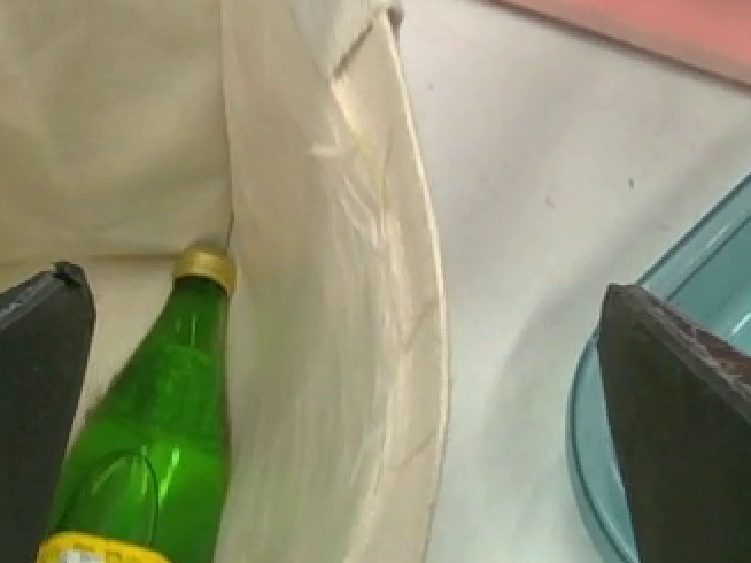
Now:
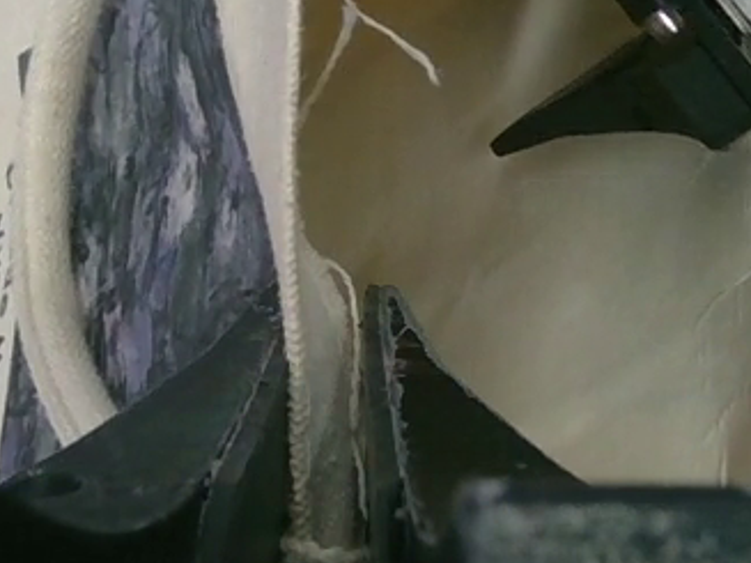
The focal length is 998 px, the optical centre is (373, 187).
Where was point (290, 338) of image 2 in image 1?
on the gripper
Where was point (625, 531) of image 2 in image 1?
on the gripper
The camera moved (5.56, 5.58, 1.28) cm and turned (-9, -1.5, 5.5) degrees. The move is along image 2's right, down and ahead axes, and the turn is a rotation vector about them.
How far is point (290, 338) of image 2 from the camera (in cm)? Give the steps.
Same point in image 1: it moves with the camera, so can't triangulate
Depth ≈ 11.0 cm
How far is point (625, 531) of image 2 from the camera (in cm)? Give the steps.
Same point in image 1: it moves with the camera, so can't triangulate
Depth ≈ 3.2 cm
